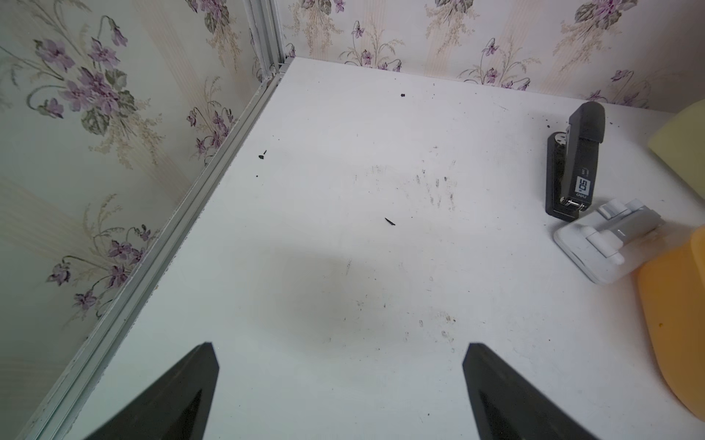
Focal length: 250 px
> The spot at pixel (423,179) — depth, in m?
0.326 m
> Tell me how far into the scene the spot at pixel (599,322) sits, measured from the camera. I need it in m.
0.235 m
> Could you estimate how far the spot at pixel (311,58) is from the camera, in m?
0.498 m
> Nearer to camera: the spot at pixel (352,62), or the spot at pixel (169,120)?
the spot at pixel (169,120)
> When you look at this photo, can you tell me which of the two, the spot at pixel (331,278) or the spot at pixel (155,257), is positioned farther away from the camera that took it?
the spot at pixel (155,257)
